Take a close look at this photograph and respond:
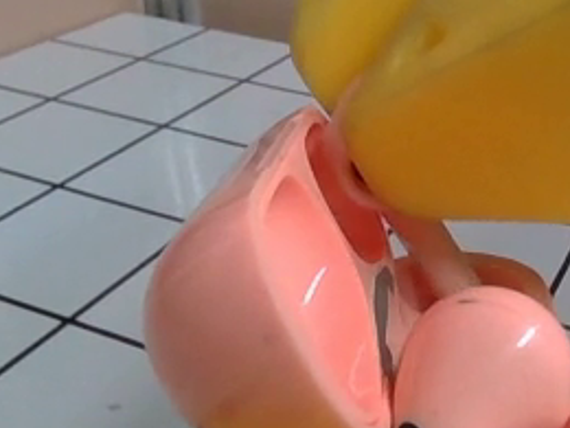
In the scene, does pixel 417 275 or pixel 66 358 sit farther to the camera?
pixel 66 358

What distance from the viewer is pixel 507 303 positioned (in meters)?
0.068

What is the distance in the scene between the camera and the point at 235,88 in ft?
2.254

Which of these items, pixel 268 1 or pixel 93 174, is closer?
pixel 93 174

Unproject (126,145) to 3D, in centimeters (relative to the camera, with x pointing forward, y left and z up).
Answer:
(59.9, 10.2, 4.5)

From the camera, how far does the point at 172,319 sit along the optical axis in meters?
0.062

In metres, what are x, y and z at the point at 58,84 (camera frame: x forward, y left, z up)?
(0.700, 0.169, 0.099)

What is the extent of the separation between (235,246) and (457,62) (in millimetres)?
30

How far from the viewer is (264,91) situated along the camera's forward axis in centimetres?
68.1

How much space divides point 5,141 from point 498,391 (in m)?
0.582

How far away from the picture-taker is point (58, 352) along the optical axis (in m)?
0.413

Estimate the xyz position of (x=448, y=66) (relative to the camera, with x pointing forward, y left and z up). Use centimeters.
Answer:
(7.8, -1.5, 1.4)

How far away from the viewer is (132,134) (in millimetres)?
616

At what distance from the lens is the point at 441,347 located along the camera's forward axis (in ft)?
0.222

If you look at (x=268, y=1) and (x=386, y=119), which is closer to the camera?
(x=386, y=119)

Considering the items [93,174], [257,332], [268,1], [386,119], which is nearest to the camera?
[257,332]

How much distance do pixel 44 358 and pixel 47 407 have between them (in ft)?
0.107

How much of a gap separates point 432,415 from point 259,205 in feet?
0.068

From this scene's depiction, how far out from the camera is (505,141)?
0.082 m

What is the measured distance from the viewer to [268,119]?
0.632 m

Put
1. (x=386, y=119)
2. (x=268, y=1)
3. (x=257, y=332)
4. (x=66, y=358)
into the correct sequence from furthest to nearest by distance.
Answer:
(x=268, y=1) → (x=66, y=358) → (x=386, y=119) → (x=257, y=332)

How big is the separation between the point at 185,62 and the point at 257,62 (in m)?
0.058
